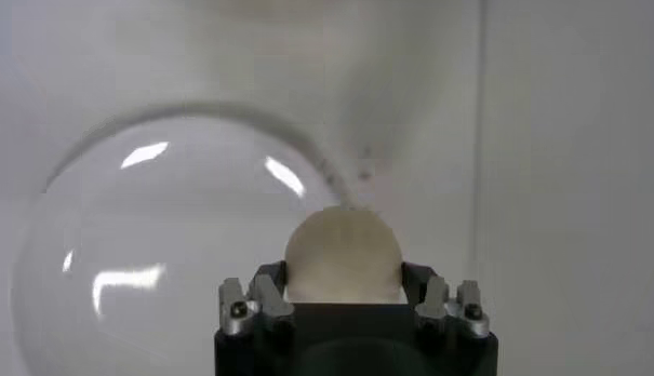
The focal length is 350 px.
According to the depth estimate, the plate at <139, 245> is 35.2 centimeters from the camera.
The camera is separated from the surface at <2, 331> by 32.5 centimeters.
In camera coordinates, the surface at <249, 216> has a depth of 37.7 centimeters.
